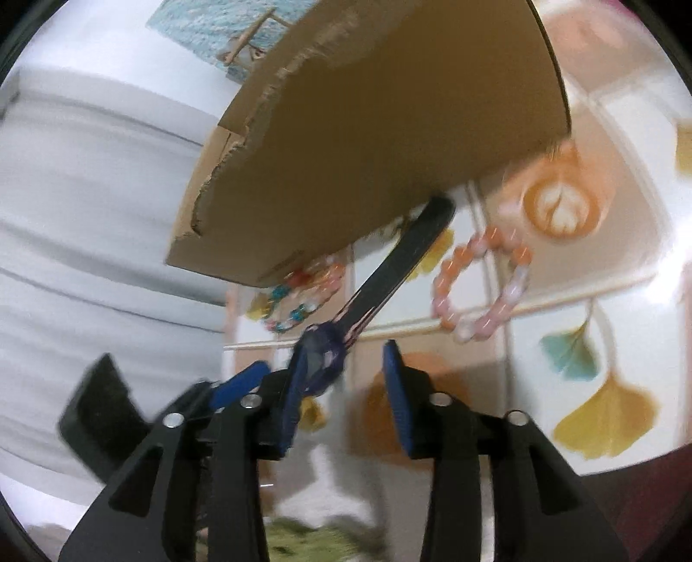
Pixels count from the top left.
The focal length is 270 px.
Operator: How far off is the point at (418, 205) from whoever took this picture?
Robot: roughly 14.8 cm
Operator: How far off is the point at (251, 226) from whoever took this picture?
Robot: roughly 15.7 cm
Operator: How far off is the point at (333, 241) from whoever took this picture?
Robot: roughly 18.4 cm
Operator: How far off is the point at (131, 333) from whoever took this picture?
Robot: roughly 86.2 cm
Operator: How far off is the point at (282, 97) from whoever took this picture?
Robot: roughly 7.9 cm
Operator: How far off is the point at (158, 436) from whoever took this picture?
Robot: roughly 5.6 cm
